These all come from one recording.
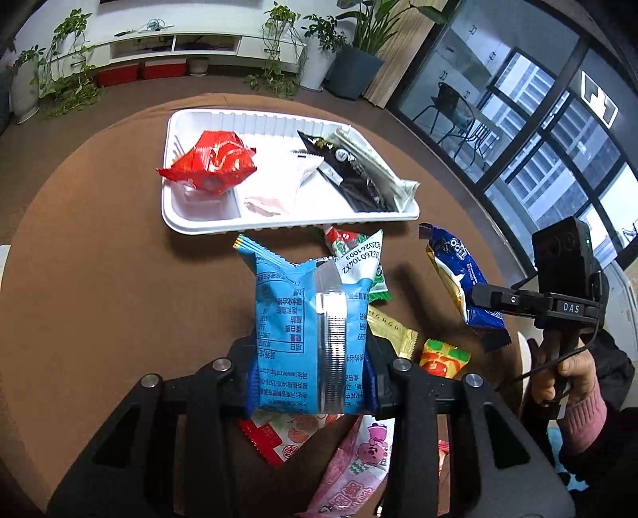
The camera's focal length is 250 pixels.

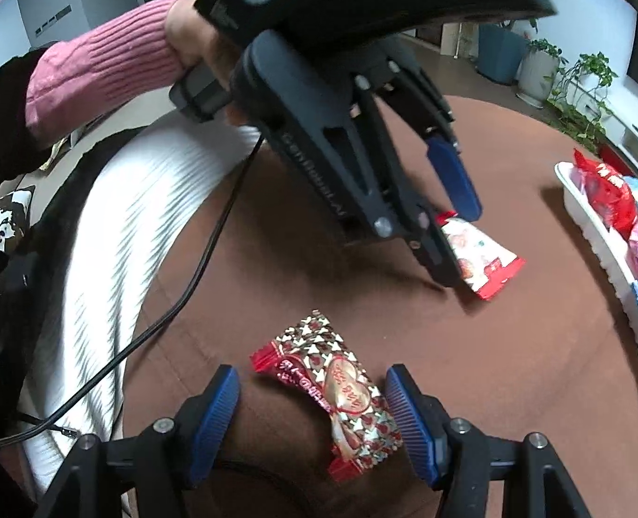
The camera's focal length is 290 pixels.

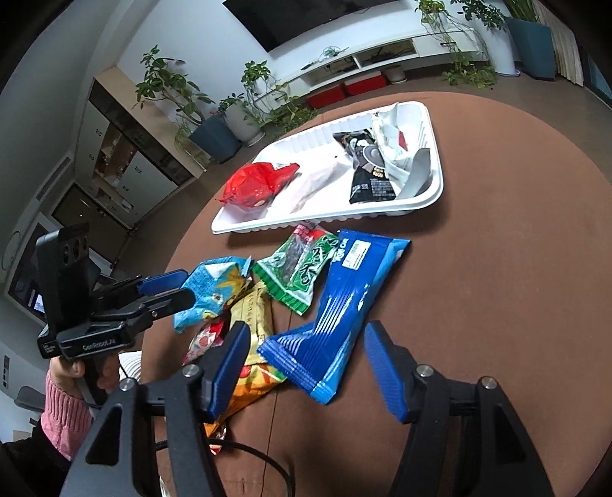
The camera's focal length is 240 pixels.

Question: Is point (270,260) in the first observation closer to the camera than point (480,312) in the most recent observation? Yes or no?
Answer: Yes

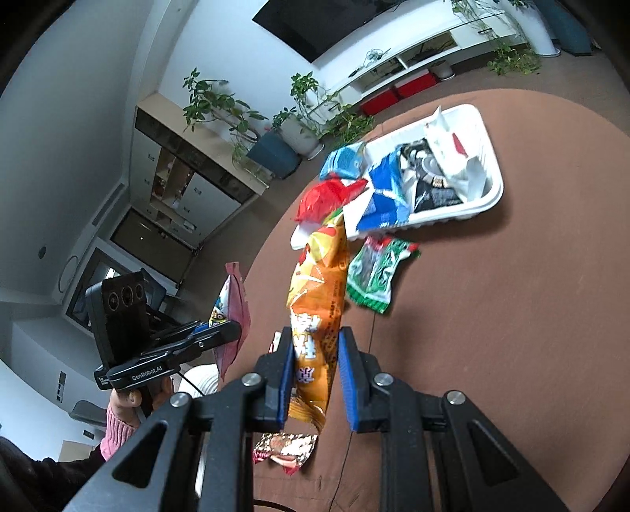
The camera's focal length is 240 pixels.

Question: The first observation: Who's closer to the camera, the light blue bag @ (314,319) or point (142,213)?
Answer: light blue bag @ (314,319)

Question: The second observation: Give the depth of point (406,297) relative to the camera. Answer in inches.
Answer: 5.9

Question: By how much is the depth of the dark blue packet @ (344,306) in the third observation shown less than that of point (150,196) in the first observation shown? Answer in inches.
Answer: 2.8

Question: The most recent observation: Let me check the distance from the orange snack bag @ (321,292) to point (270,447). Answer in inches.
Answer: 7.6

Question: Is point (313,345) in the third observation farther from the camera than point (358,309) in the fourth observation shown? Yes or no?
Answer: No

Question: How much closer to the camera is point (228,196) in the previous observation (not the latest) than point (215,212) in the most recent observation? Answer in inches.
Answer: 131.0

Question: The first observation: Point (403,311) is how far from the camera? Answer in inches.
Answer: 10.3

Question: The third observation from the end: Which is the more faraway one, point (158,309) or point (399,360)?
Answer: point (158,309)

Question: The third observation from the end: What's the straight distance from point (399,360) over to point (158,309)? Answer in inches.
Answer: 6.0

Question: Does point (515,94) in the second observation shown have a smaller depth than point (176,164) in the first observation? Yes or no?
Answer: No

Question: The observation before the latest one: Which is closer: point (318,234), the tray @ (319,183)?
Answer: point (318,234)

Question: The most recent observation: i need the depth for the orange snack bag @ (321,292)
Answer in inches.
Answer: 4.1

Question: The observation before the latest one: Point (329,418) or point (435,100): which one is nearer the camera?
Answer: point (329,418)

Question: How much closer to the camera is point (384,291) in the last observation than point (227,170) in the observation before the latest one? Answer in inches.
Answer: 75.7

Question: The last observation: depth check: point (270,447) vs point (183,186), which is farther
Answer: point (183,186)

